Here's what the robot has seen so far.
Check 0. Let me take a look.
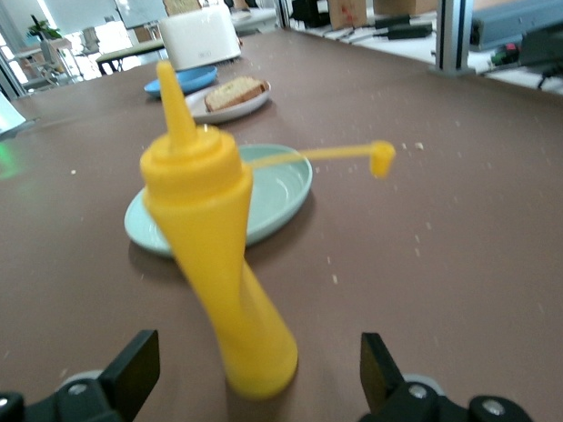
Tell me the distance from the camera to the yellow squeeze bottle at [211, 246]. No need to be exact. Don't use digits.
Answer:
fourteen centimetres
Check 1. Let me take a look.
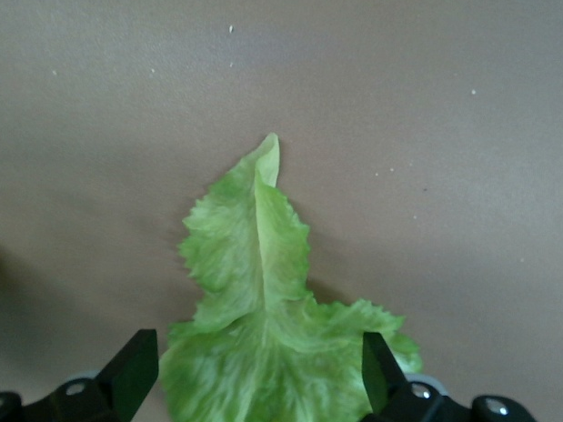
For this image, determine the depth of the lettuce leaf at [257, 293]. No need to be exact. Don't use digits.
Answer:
sixteen centimetres
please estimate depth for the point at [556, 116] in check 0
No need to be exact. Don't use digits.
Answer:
forty-one centimetres
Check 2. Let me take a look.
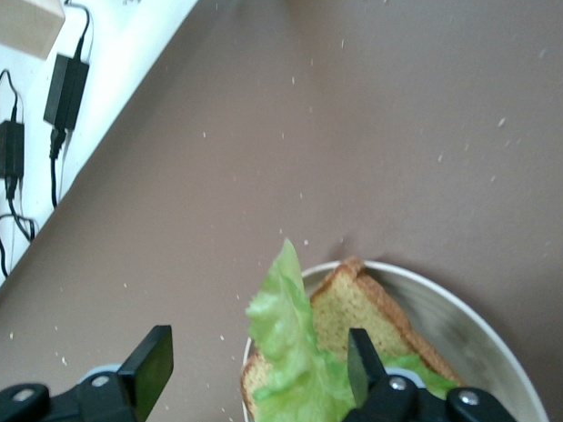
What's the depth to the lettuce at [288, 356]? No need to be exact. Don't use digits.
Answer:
eighteen centimetres
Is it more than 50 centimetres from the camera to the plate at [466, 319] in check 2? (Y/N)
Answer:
N
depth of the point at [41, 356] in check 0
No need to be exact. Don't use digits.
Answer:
twenty-six centimetres
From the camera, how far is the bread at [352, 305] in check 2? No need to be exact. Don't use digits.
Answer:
twenty-one centimetres
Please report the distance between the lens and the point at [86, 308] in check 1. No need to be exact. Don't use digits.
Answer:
seventeen centimetres
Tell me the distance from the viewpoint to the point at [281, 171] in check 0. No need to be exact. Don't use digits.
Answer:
forty centimetres
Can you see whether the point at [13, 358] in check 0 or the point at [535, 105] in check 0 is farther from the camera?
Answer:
the point at [535, 105] in check 0
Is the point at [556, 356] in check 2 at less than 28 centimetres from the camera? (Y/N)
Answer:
Y
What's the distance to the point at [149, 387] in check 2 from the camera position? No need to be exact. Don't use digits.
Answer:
thirteen centimetres
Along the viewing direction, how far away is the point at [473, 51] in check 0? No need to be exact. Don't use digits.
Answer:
seventy-one centimetres
